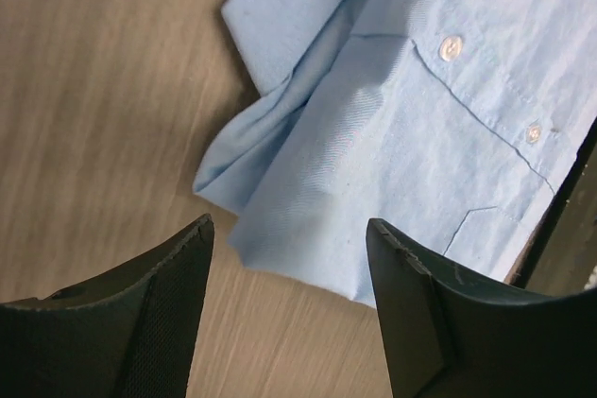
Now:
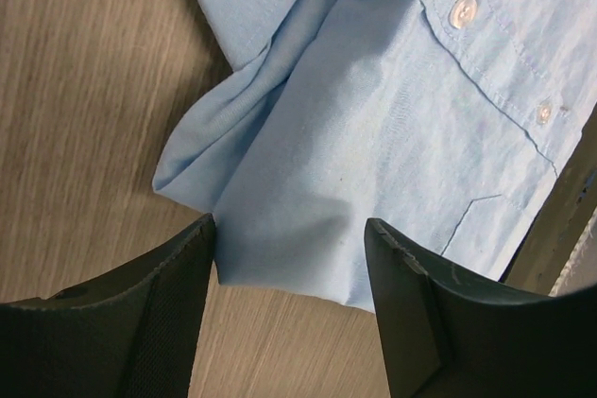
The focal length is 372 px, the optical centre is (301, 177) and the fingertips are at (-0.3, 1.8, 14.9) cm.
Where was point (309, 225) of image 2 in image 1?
[320, 223]
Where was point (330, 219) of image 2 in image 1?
[338, 219]
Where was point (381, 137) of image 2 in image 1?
[382, 150]
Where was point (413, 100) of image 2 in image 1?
[410, 120]
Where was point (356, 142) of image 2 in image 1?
[361, 153]
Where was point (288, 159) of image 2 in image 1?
[304, 165]
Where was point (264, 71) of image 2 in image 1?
[286, 96]
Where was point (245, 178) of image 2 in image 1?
[267, 182]
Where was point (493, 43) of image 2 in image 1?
[480, 72]
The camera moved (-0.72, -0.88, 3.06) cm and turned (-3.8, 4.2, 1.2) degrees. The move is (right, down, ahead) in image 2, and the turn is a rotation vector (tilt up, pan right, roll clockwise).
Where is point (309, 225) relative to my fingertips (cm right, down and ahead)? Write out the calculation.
Same point in image 1: (320, 223)
Lens distortion: small
Without the rotation = (320, 223) rotated by (3.8, -4.2, -1.2) degrees = (293, 198)
Shift in y = 198 - 225 = -27 px
Pixels from centre = 198 - 177 = 21 px
Depth = (focal length * move down - pixels from centre * move ahead) / shift = (372 * (-0.88) - 21 * 3.06) / (-27) = (-327.36 - 64.26) / (-27) = -391.62 / (-27) = 14.5 cm
Right of the camera = (x - centre x) * depth / focal length = (309 - 301) * 14.5 / 372 = 0.3 cm
Down from the camera = (y - centre y) * depth / focal length = (225 - 177) * 14.5 / 372 = 1.9 cm
Offset = (right, down, depth) - fingertips = (0.3, 1.9, 14.5) - (-0.3, 1.8, 14.9) = (0.6, 0.1, -0.4) cm
If I closed now, would that point be between the fingertips? yes
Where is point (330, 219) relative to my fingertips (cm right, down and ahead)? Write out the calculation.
Same point in image 1: (338, 219)
Lens distortion: small
Without the rotation = (338, 219) rotated by (3.8, -4.2, -1.2) degrees = (311, 194)
Shift in y = 194 - 219 = -25 px
Pixels from centre = 194 - 177 = 17 px
Depth = (focal length * move down - pixels from centre * move ahead) / shift = (372 * (-0.88) - 17 * 3.06) / (-25) = (-327.36 - 52.02) / (-25) = -379.38 / (-25) = 15.2 cm
Right of the camera = (x - centre x) * depth / focal length = (330 - 301) * 15.2 / 372 = 1.2 cm
Down from the camera = (y - centre y) * depth / focal length = (219 - 177) * 15.2 / 372 = 1.7 cm
Offset = (right, down, depth) - fingertips = (1.2, 1.7, 15.2) - (-0.3, 1.8, 14.9) = (1.5, -0.1, 0.3) cm
If I closed now, would that point be between the fingertips? yes
